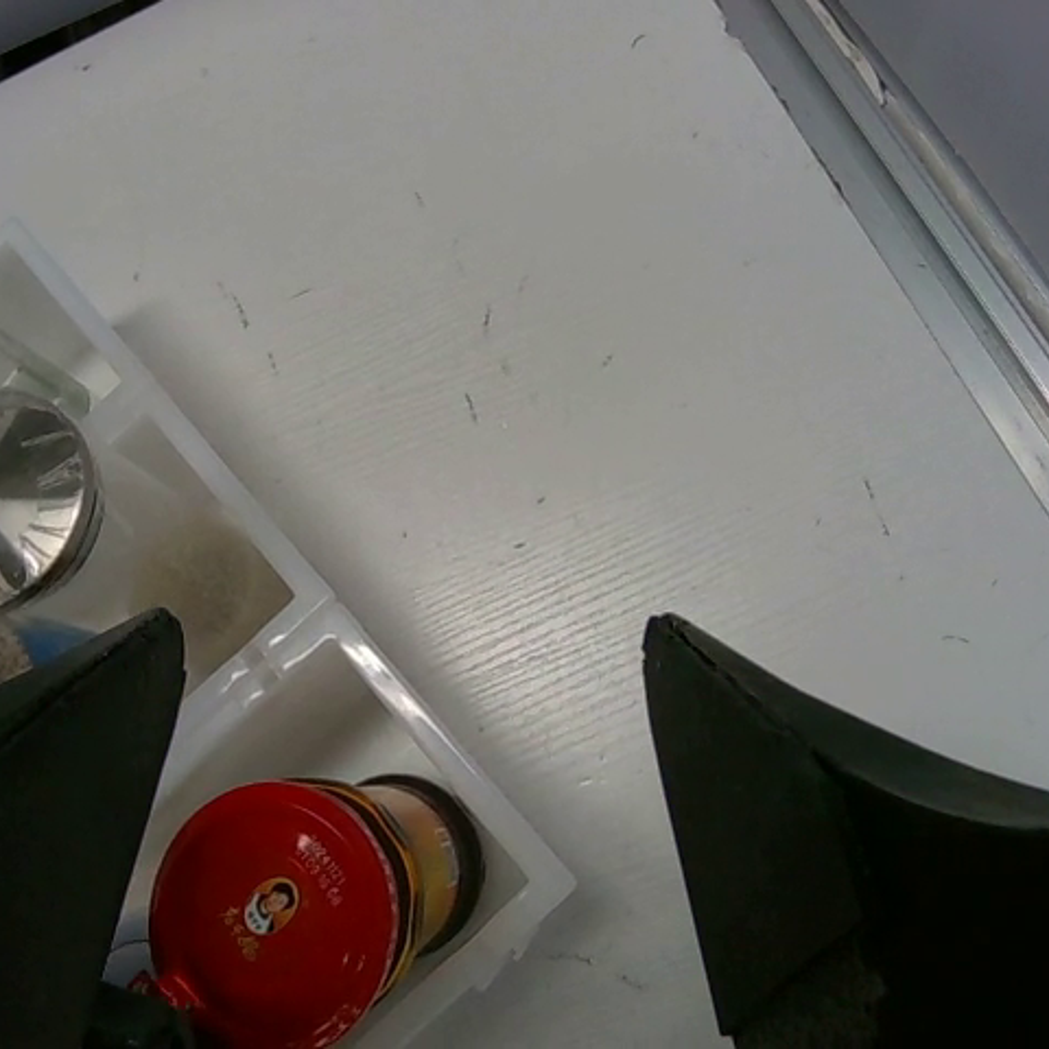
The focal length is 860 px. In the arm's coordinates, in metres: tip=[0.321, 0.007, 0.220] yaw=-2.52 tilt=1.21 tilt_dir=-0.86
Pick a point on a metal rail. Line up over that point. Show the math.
Metal rail: pixel (973, 304)
Where the gripper would land: (559, 733)
Gap right in the picture ≈ 0.184 m
Gap up in the picture ≈ 0.180 m
Picture right, in the arm's axes = (cos(yaw), sin(yaw)) = (cos(-2.52), sin(-2.52)) = (-0.813, -0.582)
Picture up, in the arm's axes = (-sin(yaw), cos(yaw)) = (0.582, -0.813)
Move = gap right · picture right + gap up · picture up = 0.184 · (-0.813, -0.582) + 0.180 · (0.582, -0.813) = (-0.045, -0.253) m
Goal = tip + move = (0.321, 0.007) + (-0.045, -0.253) = (0.276, -0.246) m
Distance to move = √((-0.045)² + (-0.253)²) = 0.257 m
Lined up before the move (within 0.02 m)? 0.257 ≥ 0.02, so no
